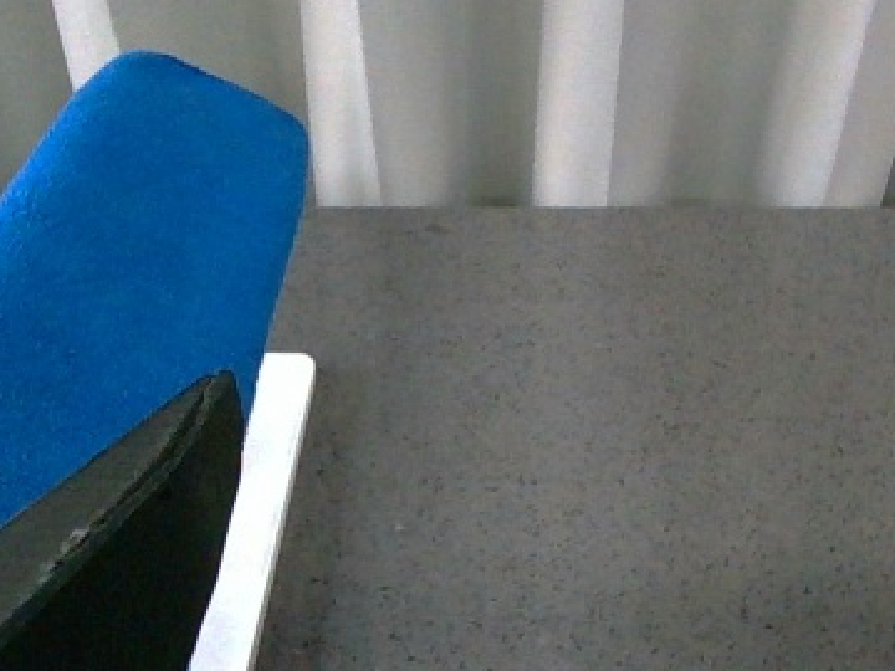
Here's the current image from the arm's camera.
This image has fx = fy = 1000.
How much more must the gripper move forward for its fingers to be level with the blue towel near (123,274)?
192 mm forward.

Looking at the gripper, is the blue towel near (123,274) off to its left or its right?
For the blue towel near (123,274), it's left.

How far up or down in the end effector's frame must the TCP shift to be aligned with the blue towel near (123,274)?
Move 110 mm down.

